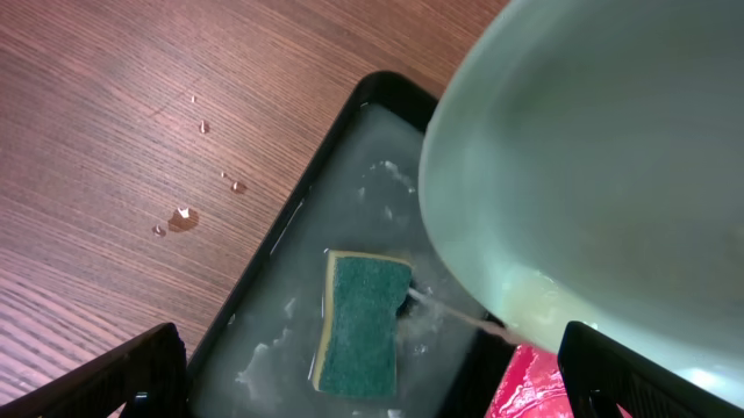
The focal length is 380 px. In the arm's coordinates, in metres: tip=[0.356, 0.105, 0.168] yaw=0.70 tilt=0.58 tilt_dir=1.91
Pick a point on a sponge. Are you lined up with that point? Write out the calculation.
Sponge: at (367, 279)
Going straight down, the gripper lands at: (314, 276)
Offset right in the image ≈ 0.033 m
Offset up in the image ≈ 0.000 m
Image right, in the arm's axes = (cos(yaw), sin(yaw)) = (cos(0.70), sin(0.70)) = (0.765, 0.644)
Image up, in the arm's axes = (-sin(yaw), cos(yaw)) = (-0.644, 0.765)
Move = offset right × image right + offset up × image up = 0.033 × (0.765, 0.644) + 0.000 × (-0.644, 0.765) = (0.025, 0.021) m
Target = tip + move = (0.356, 0.105) + (0.025, 0.021) = (0.381, 0.126) m
Length of the move = √(0.025² + 0.021²) = 0.033 m
Lined up (within 0.02 m)? 0.033 ≥ 0.02, so no
